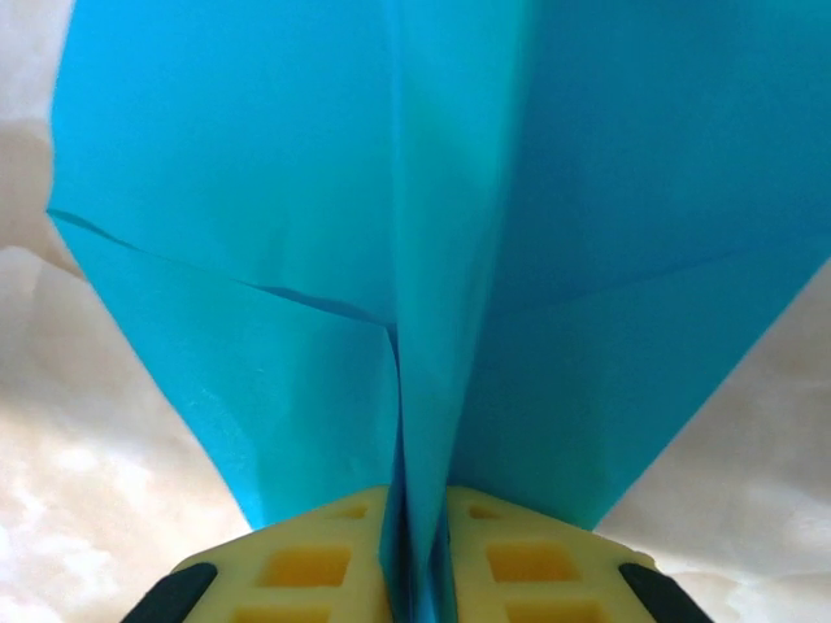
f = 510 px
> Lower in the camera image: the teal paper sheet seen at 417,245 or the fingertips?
The fingertips are lower in the camera image.
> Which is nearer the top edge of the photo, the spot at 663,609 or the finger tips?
The finger tips are nearer the top of the photo than the spot at 663,609.
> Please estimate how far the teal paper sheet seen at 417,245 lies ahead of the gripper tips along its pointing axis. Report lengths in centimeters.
1.2 cm ahead.
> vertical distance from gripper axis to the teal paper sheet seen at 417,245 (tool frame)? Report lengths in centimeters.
Just 4.6 cm up.
